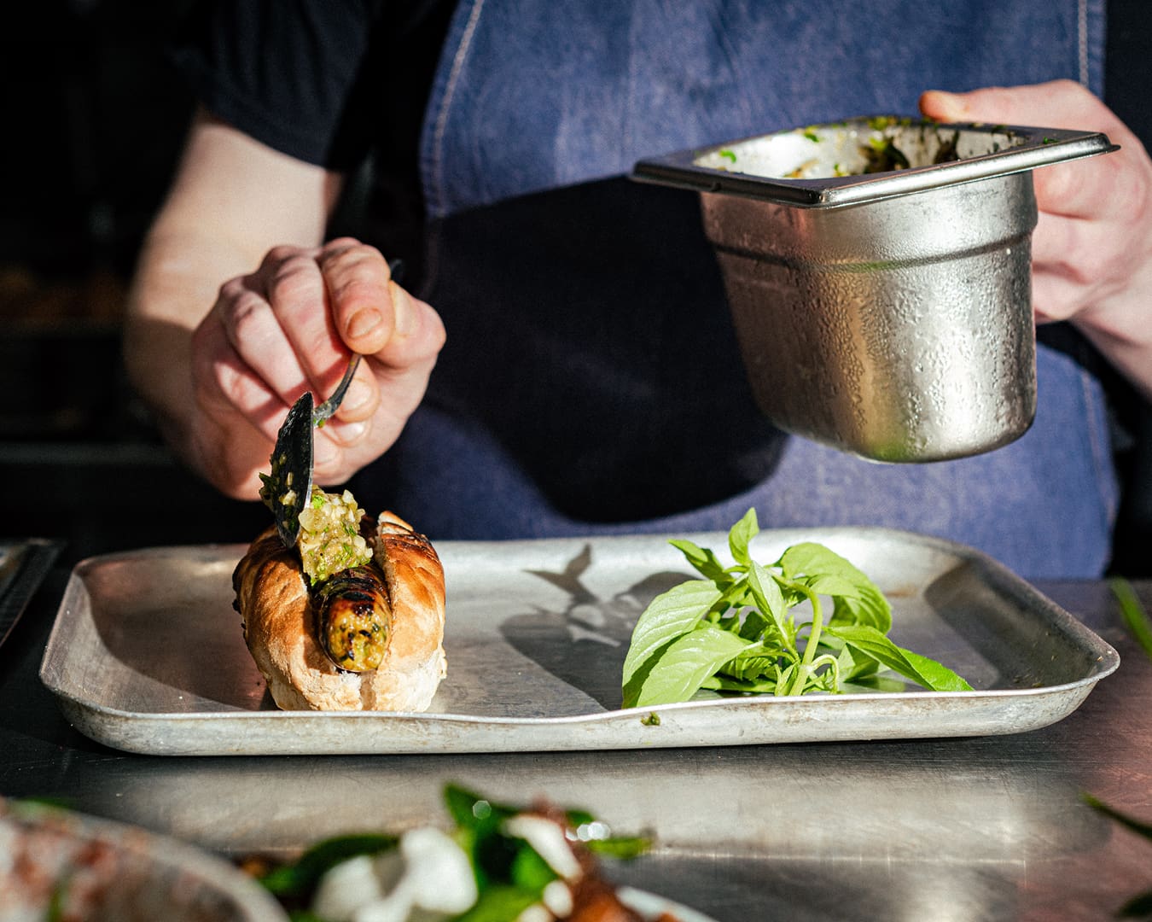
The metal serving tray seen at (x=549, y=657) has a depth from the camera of 71.9 cm.
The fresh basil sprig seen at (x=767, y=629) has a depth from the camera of 68.2 cm.
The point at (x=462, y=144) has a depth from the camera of 92.3 cm.
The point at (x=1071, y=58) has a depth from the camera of 91.8 cm.
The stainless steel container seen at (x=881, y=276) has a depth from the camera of 68.9 cm.
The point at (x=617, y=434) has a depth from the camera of 94.0 cm.
